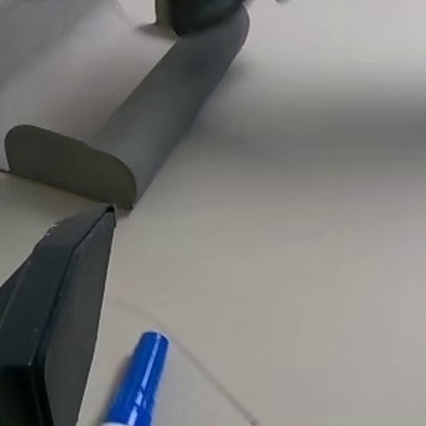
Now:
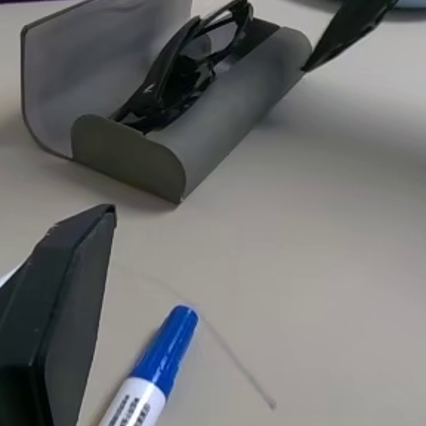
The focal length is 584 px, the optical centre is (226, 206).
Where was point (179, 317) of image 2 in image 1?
[149, 345]
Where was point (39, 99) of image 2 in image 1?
out of view
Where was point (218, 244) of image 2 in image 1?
[178, 251]
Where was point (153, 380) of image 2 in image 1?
[129, 423]
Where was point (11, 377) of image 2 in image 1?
on the gripper
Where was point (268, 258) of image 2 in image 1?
[232, 260]
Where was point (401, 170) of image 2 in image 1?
[356, 145]
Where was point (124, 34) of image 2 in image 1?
[50, 22]
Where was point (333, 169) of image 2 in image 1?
[287, 151]
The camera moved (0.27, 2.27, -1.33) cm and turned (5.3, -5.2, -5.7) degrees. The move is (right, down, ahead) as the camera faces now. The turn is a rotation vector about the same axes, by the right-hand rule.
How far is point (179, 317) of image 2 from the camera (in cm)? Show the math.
Match in image 1: (149, 345)
Lens distortion: small
Corrected for the turn = (149, 345) rotated by (-5.3, 5.2, 5.7) degrees = (185, 396)
Parallax in y = 396 − 317 = 79 px
Pixels from centre = 396 − 206 = 190 px
Depth = (focal length × move down − pixels from centre × move ahead) ÷ parallax = (584 × 2.27 − 190 × (-1.33)) ÷ 79 = (1325.68 − (-252.7)) ÷ 79 = 1578.38 ÷ 79 = 20.0 cm
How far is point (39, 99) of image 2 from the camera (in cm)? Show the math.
Match in image 1: out of view, so can't triangulate
Depth by eye ≈ 27.6 cm
